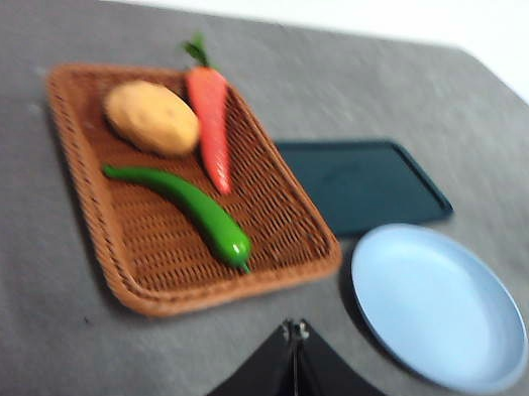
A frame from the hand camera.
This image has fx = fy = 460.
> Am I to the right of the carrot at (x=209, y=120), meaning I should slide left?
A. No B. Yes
B.
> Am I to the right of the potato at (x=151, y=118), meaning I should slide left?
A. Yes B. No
A.
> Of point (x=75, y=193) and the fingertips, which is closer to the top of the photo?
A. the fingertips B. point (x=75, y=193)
B.
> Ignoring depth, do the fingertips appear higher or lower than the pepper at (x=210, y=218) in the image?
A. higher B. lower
B.
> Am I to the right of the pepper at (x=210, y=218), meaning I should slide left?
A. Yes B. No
A.
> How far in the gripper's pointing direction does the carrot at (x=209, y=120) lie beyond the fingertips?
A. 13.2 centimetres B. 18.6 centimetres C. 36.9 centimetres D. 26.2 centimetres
C.
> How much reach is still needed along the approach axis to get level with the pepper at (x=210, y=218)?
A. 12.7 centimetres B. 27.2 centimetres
B.
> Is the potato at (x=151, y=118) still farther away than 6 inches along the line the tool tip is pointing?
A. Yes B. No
A.
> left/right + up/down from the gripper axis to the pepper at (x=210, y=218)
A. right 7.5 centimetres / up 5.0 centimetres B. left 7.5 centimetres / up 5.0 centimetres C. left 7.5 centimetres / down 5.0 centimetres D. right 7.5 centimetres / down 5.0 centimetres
C.
